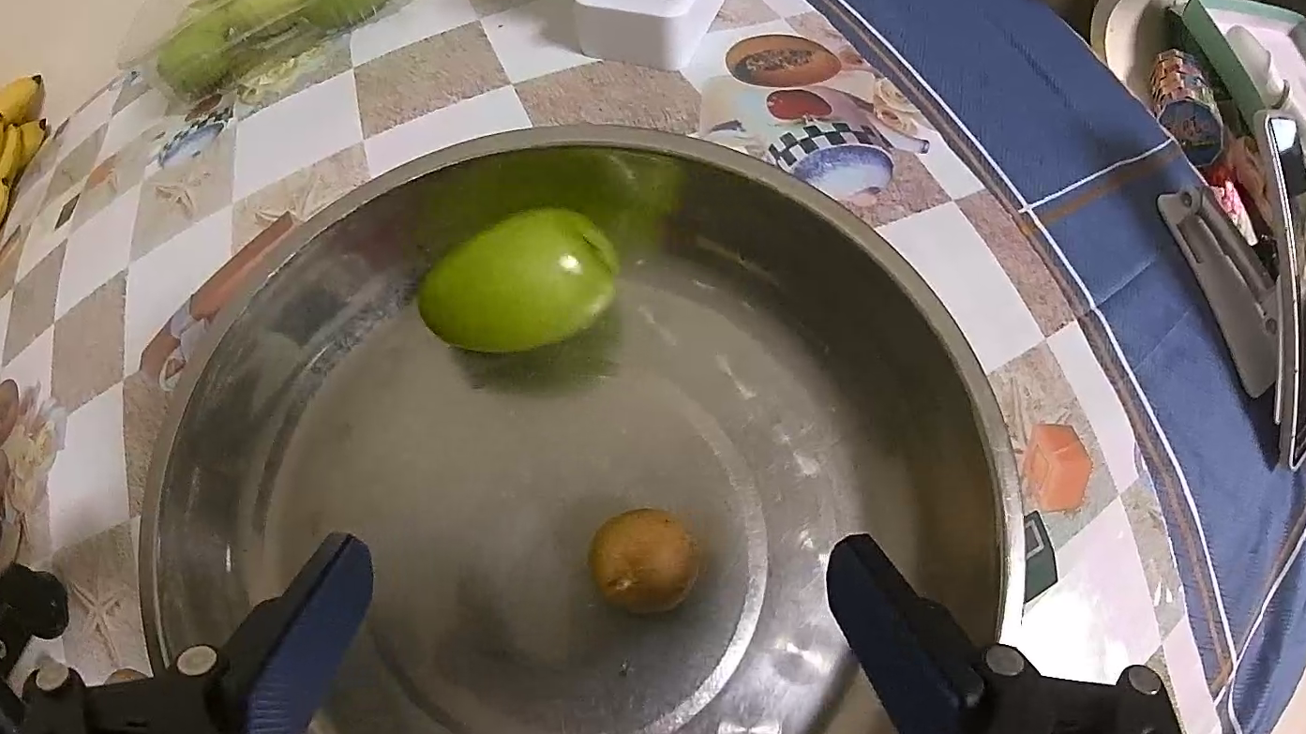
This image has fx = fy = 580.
Of the two objects, the small brown fruit at (646,561) and the green fruit at (519,292), the one with the shorter real length is the small brown fruit.
from the camera's view, the steel bowl at (879,391) is, relative to the green fruit at (519,292), on the right.
The small brown fruit at (646,561) reaches the steel bowl at (879,391) after moving, by the camera's directions, 6.6 cm to the right, 3.7 cm up and 2.0 cm forward.
Along the image's vertical axis, the green fruit at (519,292) is displaced from the small brown fruit at (646,561) in this direction: up.
